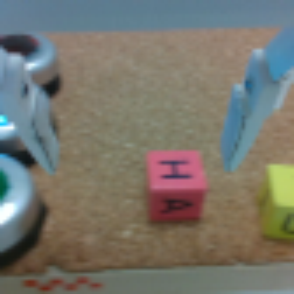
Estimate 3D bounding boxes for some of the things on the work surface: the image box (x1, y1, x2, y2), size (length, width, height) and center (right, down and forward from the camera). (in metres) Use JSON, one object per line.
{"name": "red letter cube", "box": [147, 150, 206, 220], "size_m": [0.037, 0.033, 0.035], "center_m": [0.018, 0.027, 0.250]}

